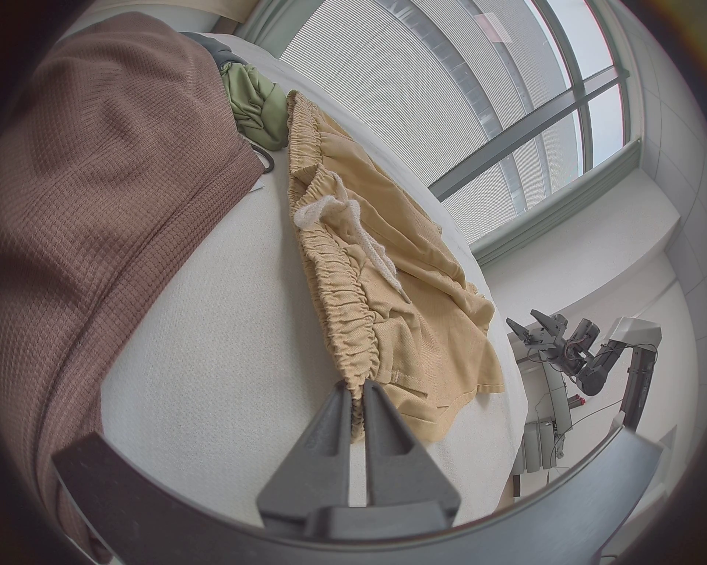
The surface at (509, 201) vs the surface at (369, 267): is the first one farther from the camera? Yes
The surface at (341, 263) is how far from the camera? 4.4 inches
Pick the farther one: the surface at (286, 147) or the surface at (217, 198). The surface at (286, 147)
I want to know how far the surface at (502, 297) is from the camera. 65.8 inches
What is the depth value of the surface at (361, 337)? 3.7 inches
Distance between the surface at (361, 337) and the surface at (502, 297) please 87.3 inches
